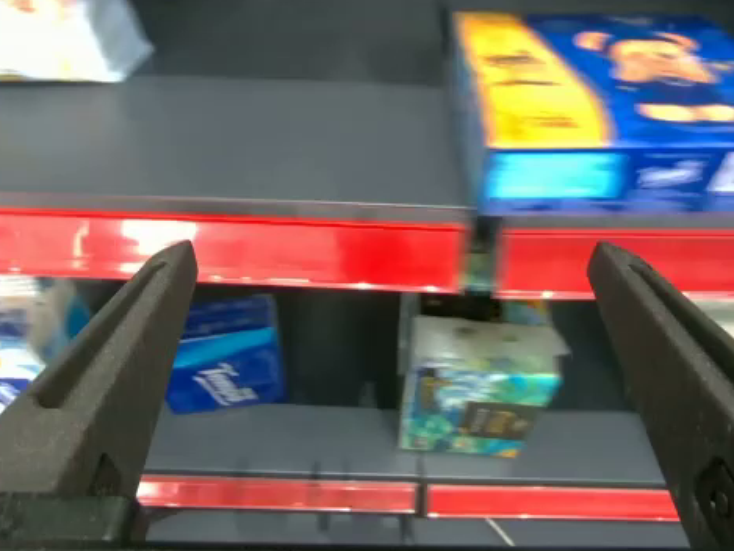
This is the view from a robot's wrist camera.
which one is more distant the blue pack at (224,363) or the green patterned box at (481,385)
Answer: The blue pack
